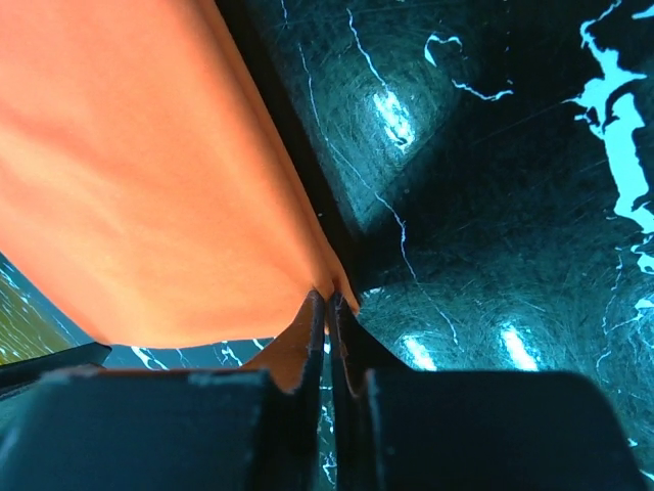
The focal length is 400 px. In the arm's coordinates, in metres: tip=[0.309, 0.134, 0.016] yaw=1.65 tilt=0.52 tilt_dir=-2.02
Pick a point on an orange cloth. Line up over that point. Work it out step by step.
Orange cloth: pixel (157, 215)
Spot straight below the gripper: (335, 289)
Gap right in the image ≈ -0.070 m
Gap up in the image ≈ 0.023 m
Image right, in the arm's axes = (cos(yaw), sin(yaw)) = (cos(1.65), sin(1.65)) = (-0.079, 0.997)
Image up, in the arm's axes = (-sin(yaw), cos(yaw)) = (-0.997, -0.079)
Move = gap right × image right + gap up × image up = -0.070 × (-0.079, 0.997) + 0.023 × (-0.997, -0.079) = (-0.017, -0.072) m
New position = tip + move = (0.309, 0.134) + (-0.017, -0.072) = (0.292, 0.062) m
Length of the move = √((-0.017)² + (-0.072)²) = 0.074 m
Already lined up (within 0.02 m)? 0.074 ≥ 0.02, so no
